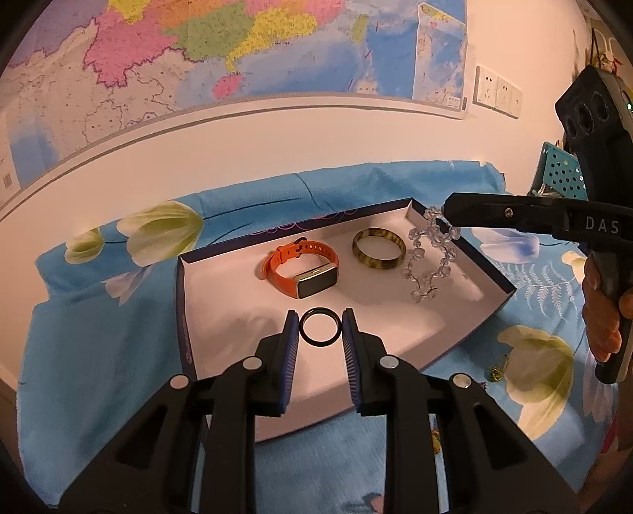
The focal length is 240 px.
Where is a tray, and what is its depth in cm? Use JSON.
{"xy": [227, 309], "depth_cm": 20.6}
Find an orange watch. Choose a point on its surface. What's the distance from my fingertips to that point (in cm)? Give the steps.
Where the fingertips would meet: at (318, 318), depth ≈ 13.1 cm
Orange watch: at (321, 277), depth ≈ 21.5 cm
Ahead = object depth - fingertip depth = 21.5 - 13.1 = 8.4 cm
Right of the fingertips ≈ 0.3 cm
Down from the fingertips ≈ -1.5 cm
Total distance = √(ahead² + right² + down²) = √(8.4² + 0.3² + (-1.5)²) = 8.5 cm
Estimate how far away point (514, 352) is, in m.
0.167
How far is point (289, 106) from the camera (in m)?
0.265
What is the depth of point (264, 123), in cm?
26.9
